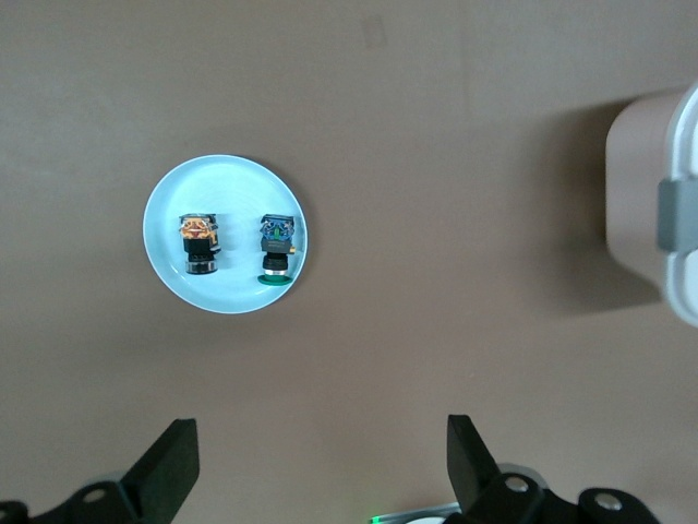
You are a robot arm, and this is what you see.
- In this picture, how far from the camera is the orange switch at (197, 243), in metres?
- 0.472 m
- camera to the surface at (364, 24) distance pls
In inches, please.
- 17.4 in
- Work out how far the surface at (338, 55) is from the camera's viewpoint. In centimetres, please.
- 45.1 cm
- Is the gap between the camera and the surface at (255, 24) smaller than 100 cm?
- yep
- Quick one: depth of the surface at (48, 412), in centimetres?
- 55.7 cm
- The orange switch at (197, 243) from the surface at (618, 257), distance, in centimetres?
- 48.9 cm
